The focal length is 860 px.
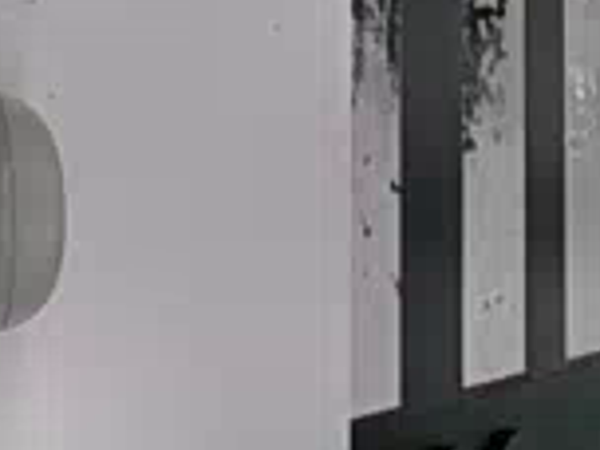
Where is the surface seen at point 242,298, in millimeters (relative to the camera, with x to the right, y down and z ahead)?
(-28, 34, 399)

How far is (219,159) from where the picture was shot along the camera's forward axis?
0.384m

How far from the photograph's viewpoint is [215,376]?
0.384 metres

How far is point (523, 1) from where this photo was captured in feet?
8.703

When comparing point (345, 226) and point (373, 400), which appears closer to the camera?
point (345, 226)

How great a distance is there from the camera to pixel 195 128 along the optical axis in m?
0.372

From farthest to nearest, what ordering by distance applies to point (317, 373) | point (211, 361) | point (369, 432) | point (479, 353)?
point (479, 353), point (369, 432), point (317, 373), point (211, 361)

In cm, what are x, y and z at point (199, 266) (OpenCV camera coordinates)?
(-4.5, 1.8, 37.5)

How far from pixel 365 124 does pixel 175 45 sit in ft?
5.215

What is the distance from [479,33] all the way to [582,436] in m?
1.435

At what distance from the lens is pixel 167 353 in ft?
1.176

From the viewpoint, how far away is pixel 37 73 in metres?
0.302

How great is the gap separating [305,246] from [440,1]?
6.267ft

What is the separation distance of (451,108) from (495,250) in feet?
1.461

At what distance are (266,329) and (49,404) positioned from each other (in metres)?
0.131

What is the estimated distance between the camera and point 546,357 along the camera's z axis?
278.2cm

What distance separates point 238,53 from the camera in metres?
0.396

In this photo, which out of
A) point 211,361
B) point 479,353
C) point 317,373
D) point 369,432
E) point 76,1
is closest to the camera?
point 76,1

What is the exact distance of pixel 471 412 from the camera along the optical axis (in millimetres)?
2354

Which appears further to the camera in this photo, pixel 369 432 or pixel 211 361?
pixel 369 432

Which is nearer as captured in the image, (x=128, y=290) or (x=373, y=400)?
(x=128, y=290)

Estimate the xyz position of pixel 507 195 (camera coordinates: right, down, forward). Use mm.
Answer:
(570, -85, 2552)

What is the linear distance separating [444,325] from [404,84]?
61.0cm
